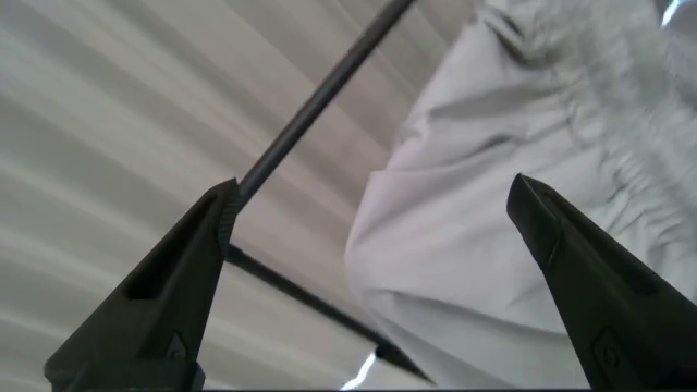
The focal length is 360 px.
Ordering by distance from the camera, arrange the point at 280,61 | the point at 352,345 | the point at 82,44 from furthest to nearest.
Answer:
1. the point at 352,345
2. the point at 280,61
3. the point at 82,44

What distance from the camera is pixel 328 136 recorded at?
1.161 metres

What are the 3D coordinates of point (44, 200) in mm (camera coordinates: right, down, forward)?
(-758, 2, 870)

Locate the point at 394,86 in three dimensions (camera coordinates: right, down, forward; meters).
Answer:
(0.161, -0.373, 1.154)

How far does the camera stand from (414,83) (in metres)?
1.161

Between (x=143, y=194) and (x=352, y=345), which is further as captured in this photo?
(x=352, y=345)

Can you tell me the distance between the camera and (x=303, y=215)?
1238 millimetres

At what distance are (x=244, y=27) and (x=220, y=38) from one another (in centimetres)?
7.0

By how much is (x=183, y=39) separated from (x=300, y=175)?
0.508 meters

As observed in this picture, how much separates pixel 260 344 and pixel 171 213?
25.92 inches

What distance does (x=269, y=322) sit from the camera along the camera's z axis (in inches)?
52.30

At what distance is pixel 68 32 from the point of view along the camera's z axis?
79.1cm

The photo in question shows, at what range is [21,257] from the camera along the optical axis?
891 millimetres

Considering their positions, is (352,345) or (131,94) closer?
(131,94)

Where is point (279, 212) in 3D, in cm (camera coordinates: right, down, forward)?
(-22.7, 4.5, 120.3)

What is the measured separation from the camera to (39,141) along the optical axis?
0.832 meters

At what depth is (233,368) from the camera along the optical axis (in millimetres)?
1337

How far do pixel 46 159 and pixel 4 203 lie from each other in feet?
0.467

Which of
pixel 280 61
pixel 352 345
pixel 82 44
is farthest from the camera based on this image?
pixel 352 345

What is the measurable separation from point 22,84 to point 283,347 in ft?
3.825

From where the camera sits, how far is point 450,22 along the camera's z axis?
1.136 meters

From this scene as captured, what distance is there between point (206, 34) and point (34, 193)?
583 millimetres
